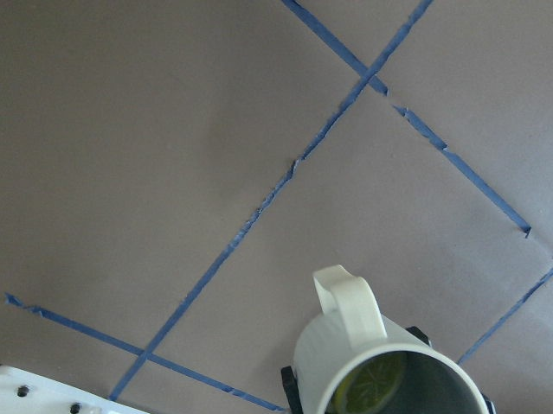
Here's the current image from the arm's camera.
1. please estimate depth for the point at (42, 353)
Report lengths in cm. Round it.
The camera is 44 centimeters from the point at (42, 353).
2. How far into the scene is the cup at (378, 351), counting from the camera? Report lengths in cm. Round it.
Its depth is about 20 centimeters.
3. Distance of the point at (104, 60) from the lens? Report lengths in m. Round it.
I'd estimate 0.34 meters.
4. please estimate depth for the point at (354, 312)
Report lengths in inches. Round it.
8 inches from the camera.
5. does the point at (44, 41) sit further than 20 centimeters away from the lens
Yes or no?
yes
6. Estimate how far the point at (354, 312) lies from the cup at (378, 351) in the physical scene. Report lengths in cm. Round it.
About 2 centimeters, straight-line.
